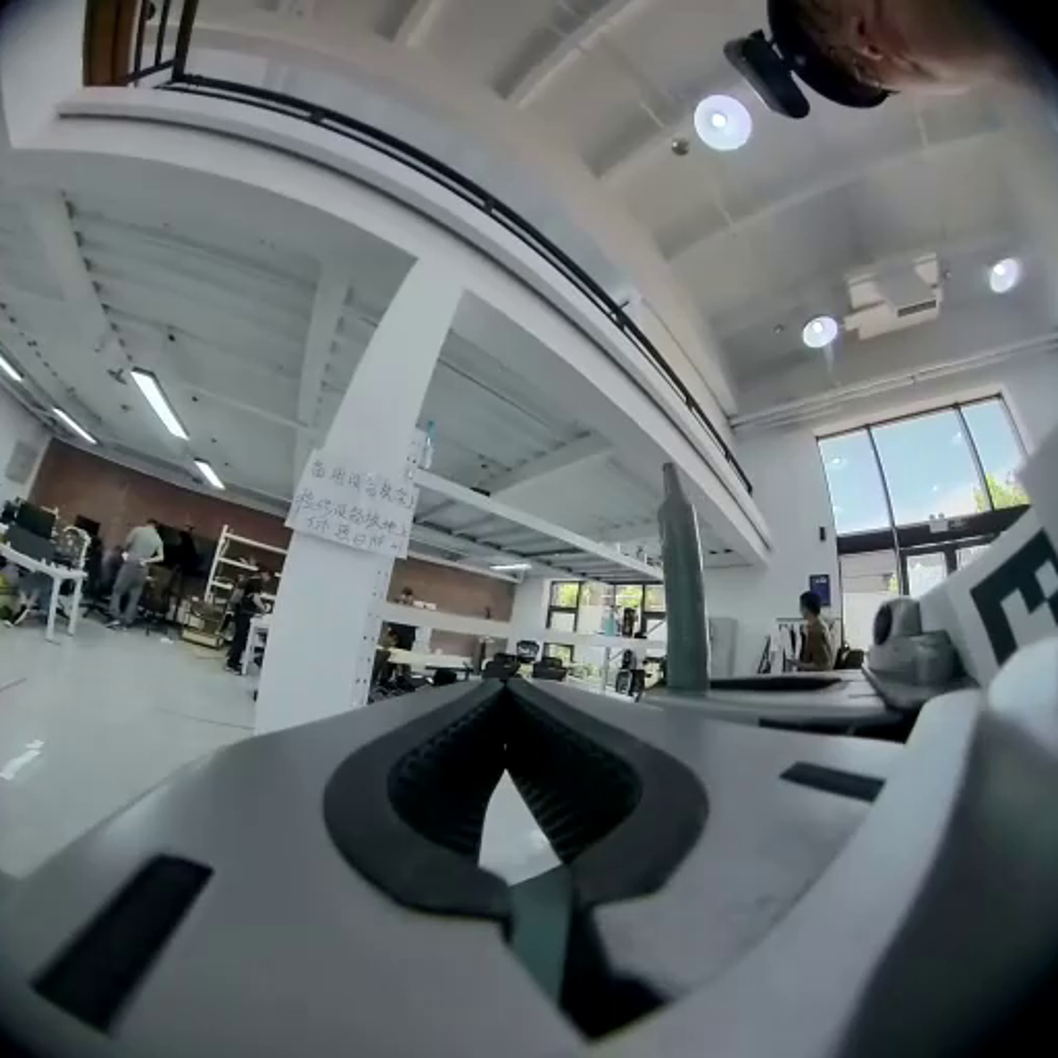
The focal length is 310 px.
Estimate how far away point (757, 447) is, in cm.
432.4
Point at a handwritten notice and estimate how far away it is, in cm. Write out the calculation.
Location: (344, 505)
Edges: (298, 487), (411, 522)
Size in pixels = √((411 - 298)² + (522 - 487)²) = 118 px
Actual size ≈ 28.8 cm
Depth = focal length × actual size / size in pixels = 310 × 28.8 / 118 = 75.7 cm
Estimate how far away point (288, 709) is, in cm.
56.5
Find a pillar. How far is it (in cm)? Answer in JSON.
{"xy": [321, 633], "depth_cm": 64.0}
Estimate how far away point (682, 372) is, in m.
3.487
